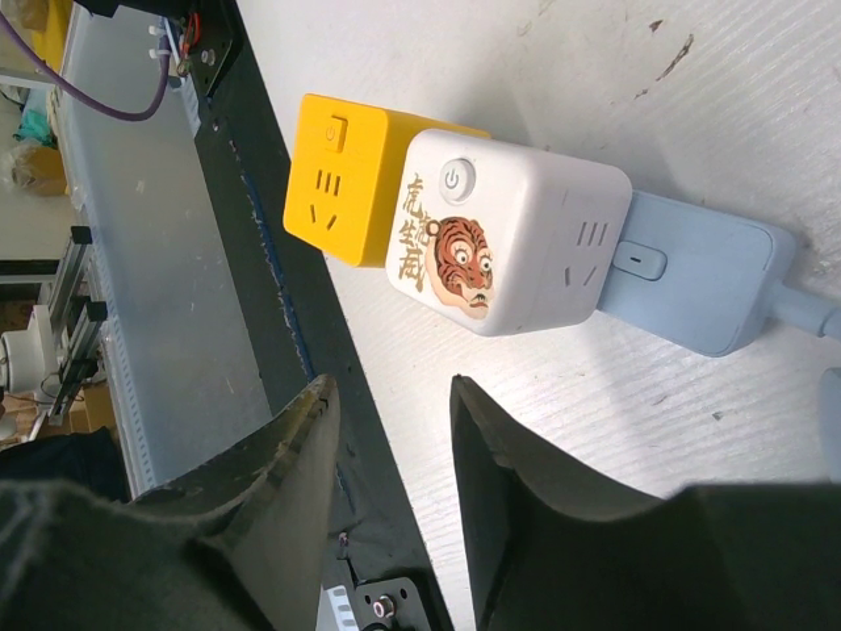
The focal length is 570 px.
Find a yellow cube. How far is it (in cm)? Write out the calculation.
Pixel: (348, 178)
Opposite edges: (363, 265), (395, 112)
Span in pixels = √((395 - 363)² + (265 - 112)²) = 156 px
Real span ≈ 5.5 cm
Depth = focal length · real span / span in pixels = 570 · 5.5 / 156 = 20.1 cm
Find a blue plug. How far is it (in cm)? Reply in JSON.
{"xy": [698, 291], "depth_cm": 17.5}
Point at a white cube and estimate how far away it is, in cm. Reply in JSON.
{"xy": [506, 230], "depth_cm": 15.9}
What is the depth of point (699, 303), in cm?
17.5
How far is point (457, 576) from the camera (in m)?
0.310
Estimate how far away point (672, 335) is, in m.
0.182
